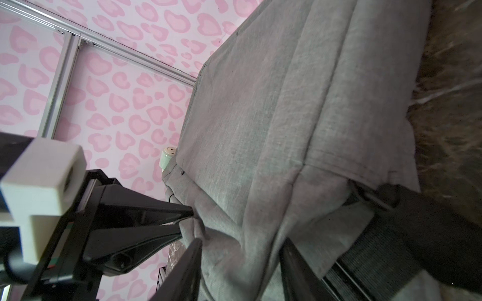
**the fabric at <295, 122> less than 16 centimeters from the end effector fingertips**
Yep.

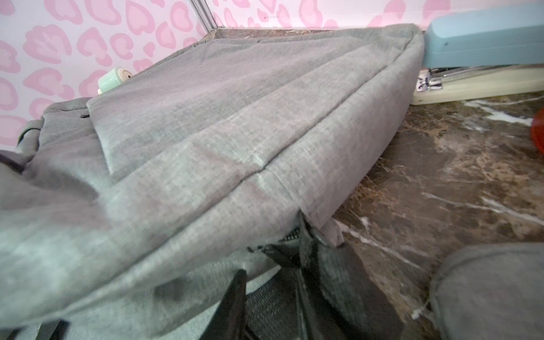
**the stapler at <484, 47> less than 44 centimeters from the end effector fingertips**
Yep.

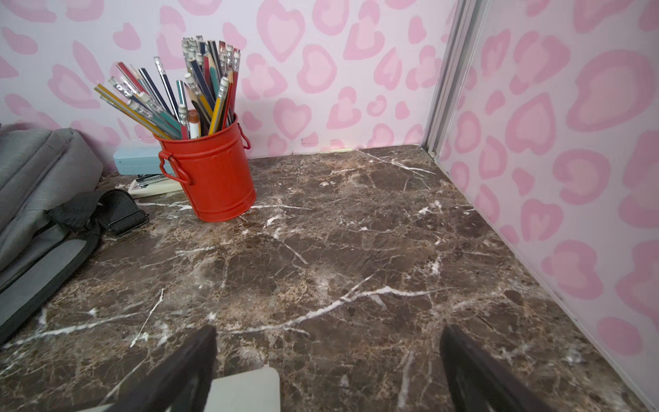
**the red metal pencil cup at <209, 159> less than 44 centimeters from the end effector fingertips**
Yep.

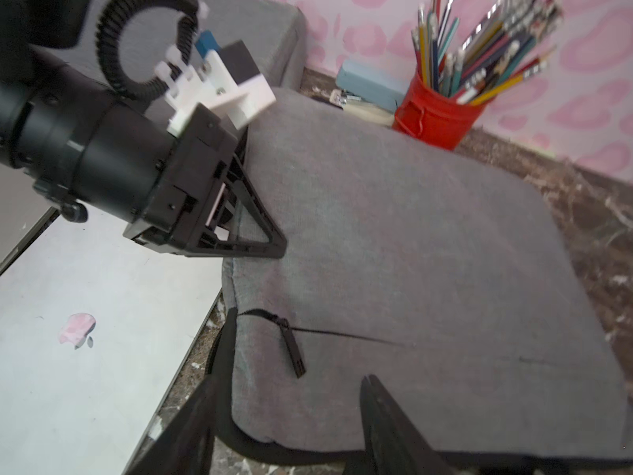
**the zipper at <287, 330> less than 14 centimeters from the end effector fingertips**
Yep.

